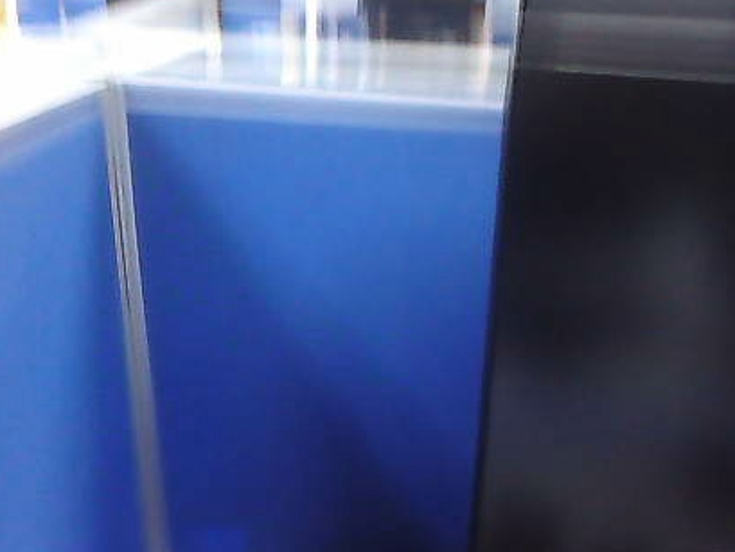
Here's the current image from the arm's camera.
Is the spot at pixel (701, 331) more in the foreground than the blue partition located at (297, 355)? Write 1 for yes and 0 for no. 1
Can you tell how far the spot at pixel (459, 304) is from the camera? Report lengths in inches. Looks like 24.5in.
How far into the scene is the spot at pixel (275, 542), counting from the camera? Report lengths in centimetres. It's about 68.9cm away.
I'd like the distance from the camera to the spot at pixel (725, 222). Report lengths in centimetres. Its depth is about 44.4cm.
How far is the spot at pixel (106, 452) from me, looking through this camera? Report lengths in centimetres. I'd say 54.9cm.
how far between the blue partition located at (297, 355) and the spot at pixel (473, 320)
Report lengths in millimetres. It's about 138mm.
